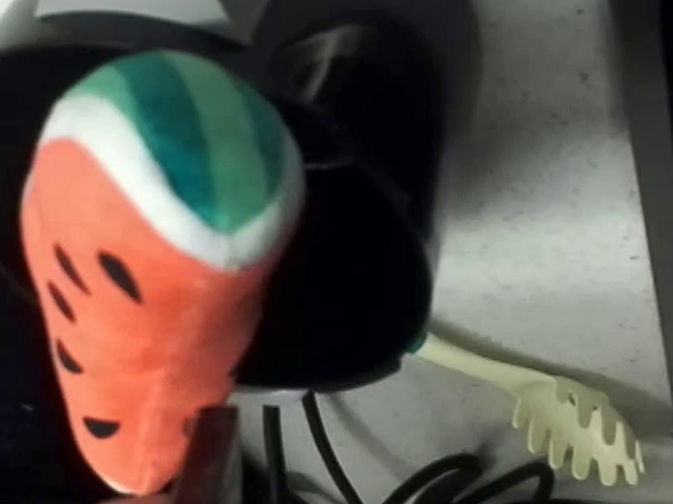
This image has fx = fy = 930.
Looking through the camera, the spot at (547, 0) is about 8.9in away.
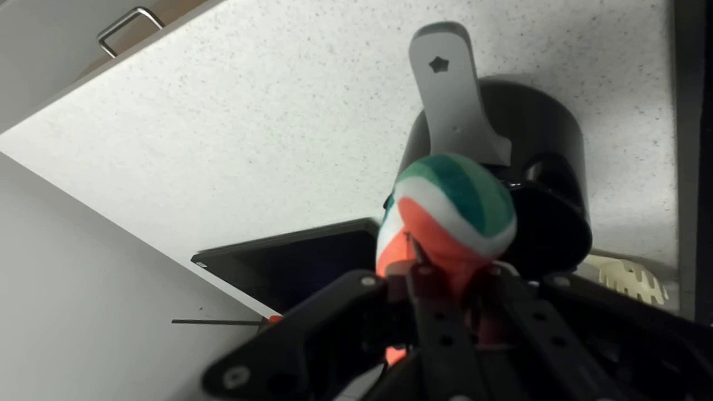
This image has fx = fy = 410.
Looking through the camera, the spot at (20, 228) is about 22.8in away.
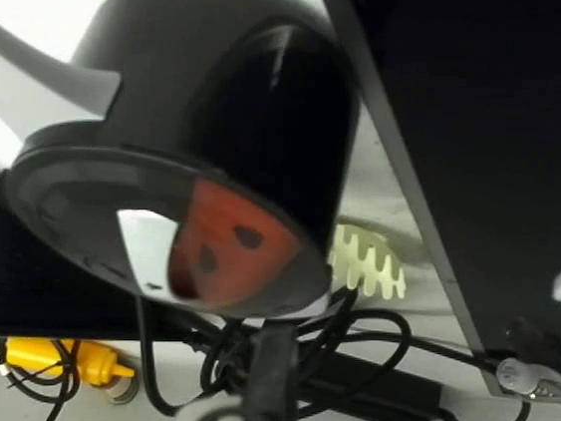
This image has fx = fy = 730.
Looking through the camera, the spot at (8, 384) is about 32.4in away.
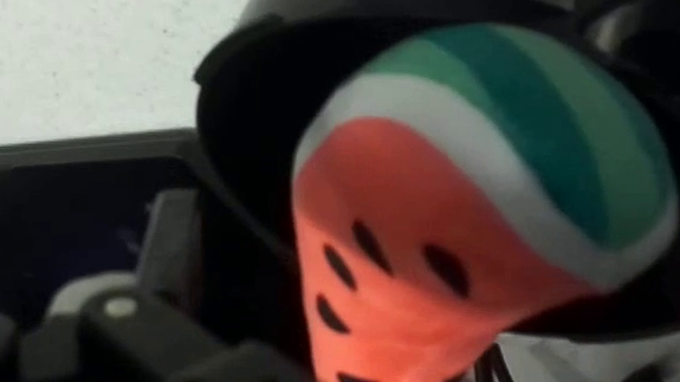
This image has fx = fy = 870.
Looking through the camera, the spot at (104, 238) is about 17.9in away.
